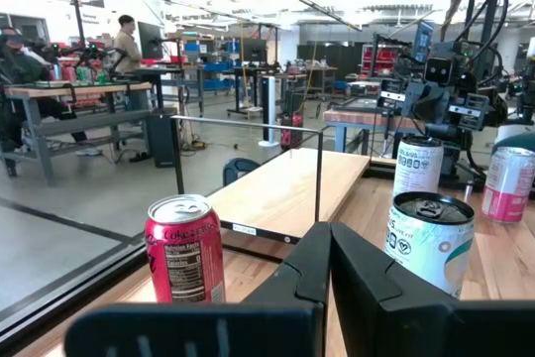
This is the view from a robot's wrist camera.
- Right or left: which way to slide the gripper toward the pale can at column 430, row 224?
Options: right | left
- right
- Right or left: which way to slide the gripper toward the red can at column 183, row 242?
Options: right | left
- left
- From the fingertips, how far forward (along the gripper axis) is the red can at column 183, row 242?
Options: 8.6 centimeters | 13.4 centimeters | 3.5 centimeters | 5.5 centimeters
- 13.4 centimeters
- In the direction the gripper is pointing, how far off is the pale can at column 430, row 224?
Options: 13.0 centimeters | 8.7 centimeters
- 8.7 centimeters
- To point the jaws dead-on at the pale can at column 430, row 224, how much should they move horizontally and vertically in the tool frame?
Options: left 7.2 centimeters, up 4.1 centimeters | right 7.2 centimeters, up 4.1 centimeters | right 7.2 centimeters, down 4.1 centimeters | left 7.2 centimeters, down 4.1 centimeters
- right 7.2 centimeters, down 4.1 centimeters
